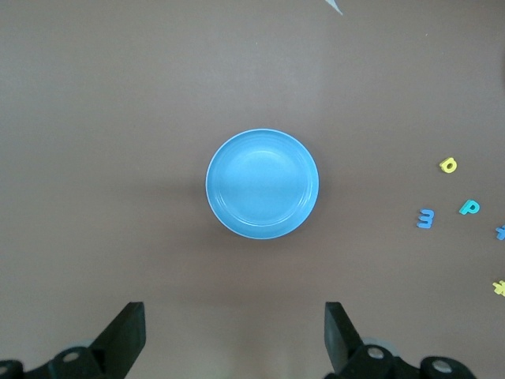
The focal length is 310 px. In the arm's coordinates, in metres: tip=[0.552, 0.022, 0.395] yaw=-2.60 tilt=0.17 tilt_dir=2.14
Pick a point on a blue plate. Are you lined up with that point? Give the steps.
Blue plate: at (262, 184)
Where the gripper would land: (247, 172)
Offset right in the image ≈ 0.026 m
Offset up in the image ≈ -0.023 m
Image right, in the arm's axes = (cos(yaw), sin(yaw)) = (cos(-2.60), sin(-2.60)) = (-0.857, -0.516)
Image up, in the arm's axes = (-sin(yaw), cos(yaw)) = (0.516, -0.857)
Move = offset right · image right + offset up · image up = 0.026 · (-0.857, -0.516) + (-0.023) · (0.516, -0.857) = (-0.034, 0.006) m
Goal = tip + move = (0.552, 0.022) + (-0.034, 0.006) = (0.518, 0.028) m
Distance to move = √((-0.034)² + 0.006²) = 0.035 m
Lined up (within 0.02 m)? 0.035 ≥ 0.02, so no
